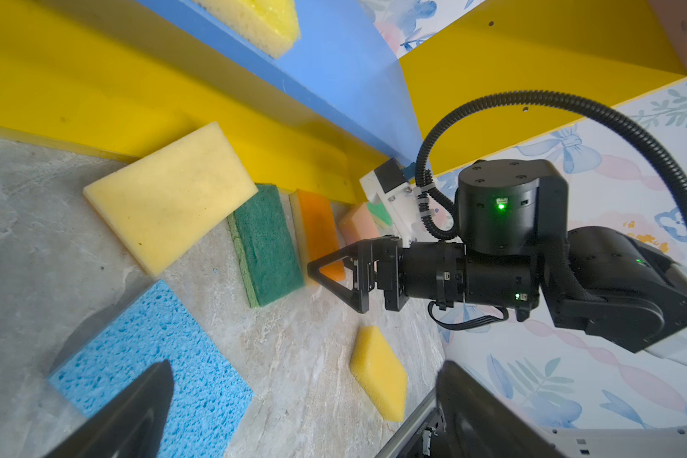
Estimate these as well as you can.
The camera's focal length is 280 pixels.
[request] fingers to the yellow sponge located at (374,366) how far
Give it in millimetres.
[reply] 325 mm, roughly.
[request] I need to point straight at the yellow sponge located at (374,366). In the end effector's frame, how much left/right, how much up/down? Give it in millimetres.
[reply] You'd move 99 mm right and 247 mm down.
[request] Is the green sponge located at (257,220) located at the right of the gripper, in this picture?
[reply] Nope.
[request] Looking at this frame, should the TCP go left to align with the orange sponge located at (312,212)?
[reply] Nope.
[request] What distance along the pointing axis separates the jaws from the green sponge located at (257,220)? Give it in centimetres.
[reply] Close to 19.6 cm.
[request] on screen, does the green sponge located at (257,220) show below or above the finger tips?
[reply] The green sponge located at (257,220) appears above the finger tips in the picture.
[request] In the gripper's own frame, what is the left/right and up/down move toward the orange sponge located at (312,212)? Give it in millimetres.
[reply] Go 15 mm right and 72 mm down.
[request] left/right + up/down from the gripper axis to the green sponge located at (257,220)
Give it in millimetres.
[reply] The gripper should go 45 mm left and 44 mm down.
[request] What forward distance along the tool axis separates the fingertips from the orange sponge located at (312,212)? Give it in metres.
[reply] Looks like 0.272 m.
